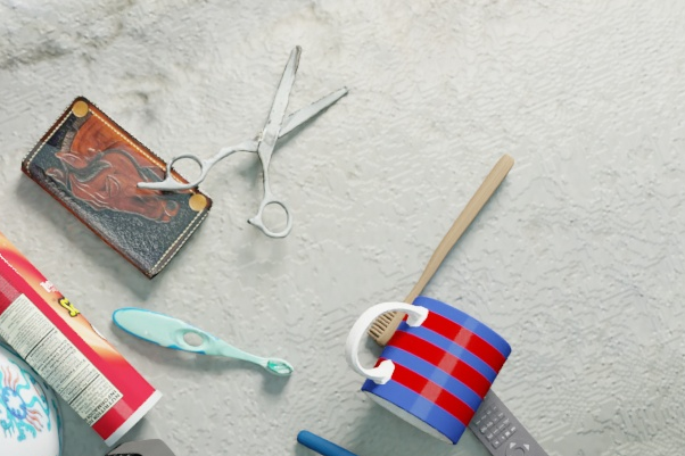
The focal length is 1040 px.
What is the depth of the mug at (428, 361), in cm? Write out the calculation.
Opposite edges: (353, 323), (483, 401)
Actual span: about 10.3 cm
Span in the image = sqrt((483 - 353)^2 + (401 - 323)^2) = 152 px
Distance from the camera = focal length * actual span / span in the image = 1040 * 10.3 / 152 = 70.5 cm
